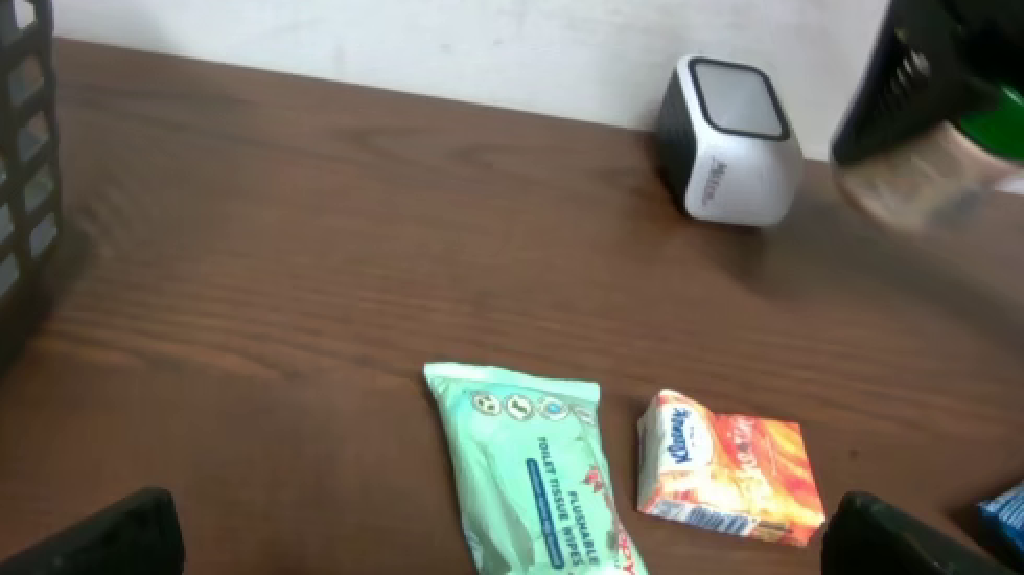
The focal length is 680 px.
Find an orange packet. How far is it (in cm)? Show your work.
Pixel: (728, 475)
Edge pixels: (642, 448), (815, 491)
Size in pixels = √((815 − 642)² + (491 − 448)²) = 178 px
Real size ≈ 7.5 cm
Distance = focal length × real size / size in pixels = 680 × 7.5 / 178 = 28.7 cm
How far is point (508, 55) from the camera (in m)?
0.588
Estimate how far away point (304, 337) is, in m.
0.340
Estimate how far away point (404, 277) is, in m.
0.394
